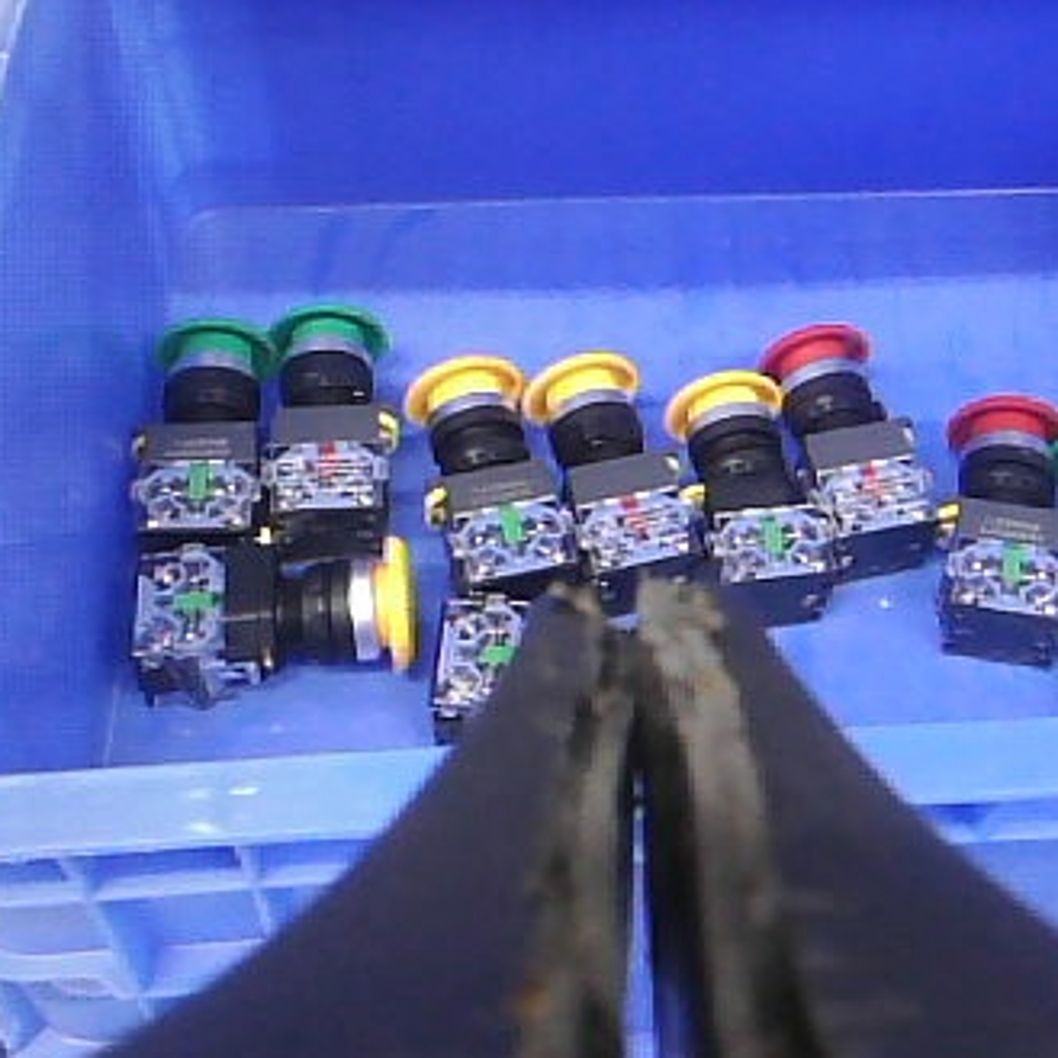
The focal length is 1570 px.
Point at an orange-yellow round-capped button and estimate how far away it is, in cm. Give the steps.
Location: (474, 374)
Endpoints: (408, 397), (521, 373)
Size in pixels = sqrt((521 - 408)**2 + (397 - 373)**2) = 116 px
Actual size ~ 3.6 cm
Depth = focal length * actual size / size in pixels = 1570 * 3.6 / 116 = 48.7 cm
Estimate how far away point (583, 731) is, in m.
0.097
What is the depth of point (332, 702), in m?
0.441
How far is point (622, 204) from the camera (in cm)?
58.4
